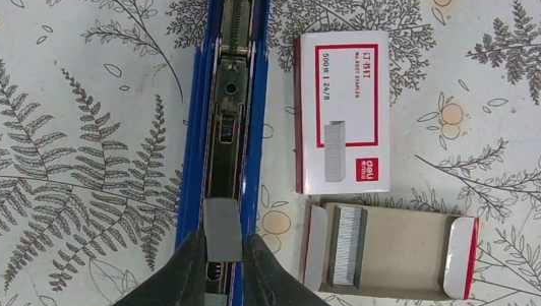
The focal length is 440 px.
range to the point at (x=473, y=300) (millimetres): 211
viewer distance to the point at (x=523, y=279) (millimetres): 215
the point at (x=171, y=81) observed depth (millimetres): 195
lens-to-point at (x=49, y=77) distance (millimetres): 188
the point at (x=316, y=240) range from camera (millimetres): 193
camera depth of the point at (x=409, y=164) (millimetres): 208
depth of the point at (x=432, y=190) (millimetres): 210
